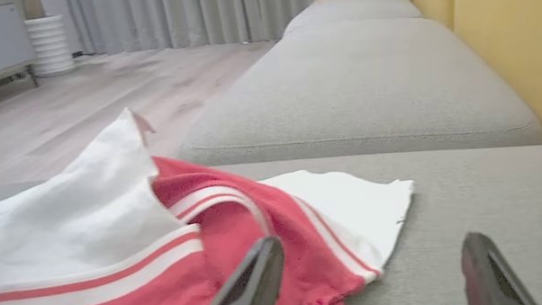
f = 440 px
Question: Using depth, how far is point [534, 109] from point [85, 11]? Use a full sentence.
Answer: distance from point [534, 109] to point [85, 11] is roughly 389.6 centimetres

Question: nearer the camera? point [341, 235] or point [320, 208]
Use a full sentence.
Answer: Looking at point [341, 235] and point [320, 208], the camera sits closer to point [341, 235].

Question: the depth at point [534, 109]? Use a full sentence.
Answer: The range from the camera to point [534, 109] is 67.1 centimetres.

